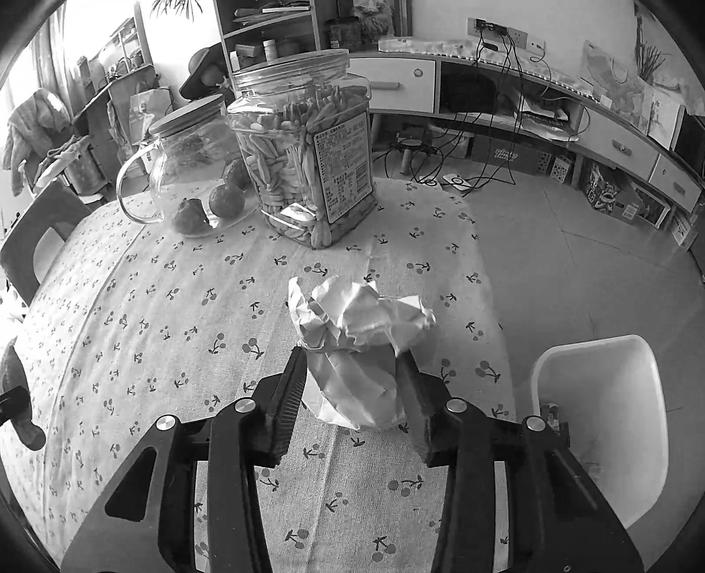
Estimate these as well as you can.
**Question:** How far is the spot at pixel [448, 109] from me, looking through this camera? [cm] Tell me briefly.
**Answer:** 75.8 cm, roughly.

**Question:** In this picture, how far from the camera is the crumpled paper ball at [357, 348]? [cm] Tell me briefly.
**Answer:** Estimated at 10.8 cm.

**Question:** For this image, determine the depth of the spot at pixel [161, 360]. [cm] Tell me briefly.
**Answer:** Close to 17.0 cm.

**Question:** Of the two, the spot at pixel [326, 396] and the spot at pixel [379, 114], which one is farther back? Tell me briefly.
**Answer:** It would be the spot at pixel [379, 114].

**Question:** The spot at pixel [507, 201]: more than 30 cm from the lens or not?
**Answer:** Yes.

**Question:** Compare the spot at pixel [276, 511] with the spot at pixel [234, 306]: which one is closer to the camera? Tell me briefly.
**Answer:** The spot at pixel [276, 511].

